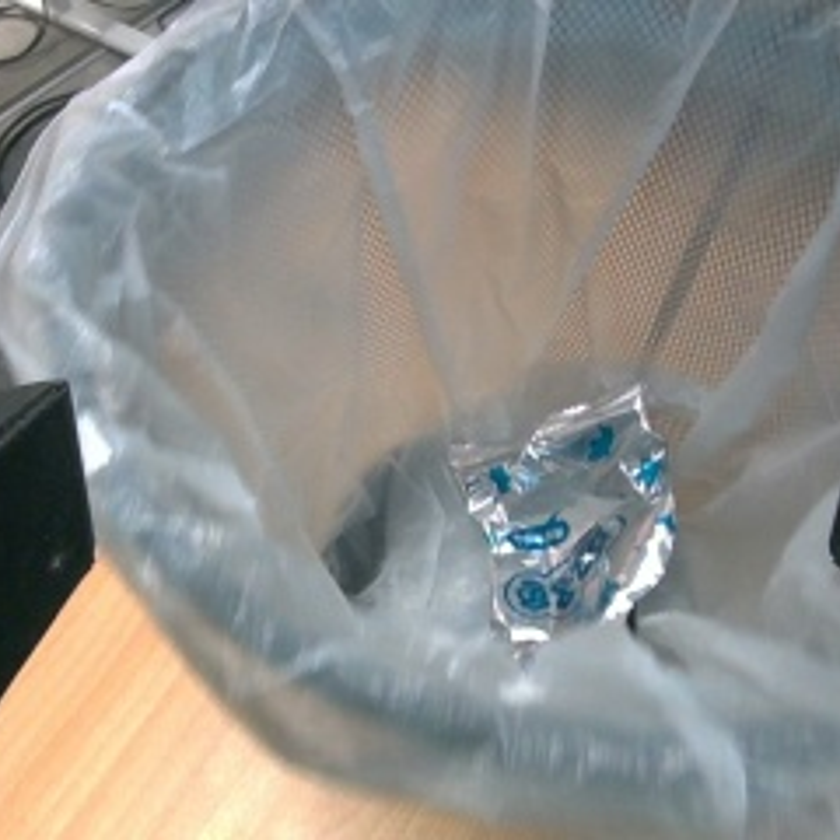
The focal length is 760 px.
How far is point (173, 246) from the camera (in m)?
0.195
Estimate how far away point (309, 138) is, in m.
0.235
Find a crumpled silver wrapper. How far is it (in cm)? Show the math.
Pixel: (572, 526)
Opposite edges: (491, 550), (670, 489)
Apparent size = √((670 - 491)² + (550 - 489)²) = 189 px
Physical size ≈ 8.9 cm
Distance = focal length · physical size / apparent size = 760 · 8.9 / 189 = 35.8 cm
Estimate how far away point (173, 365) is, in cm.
19.1
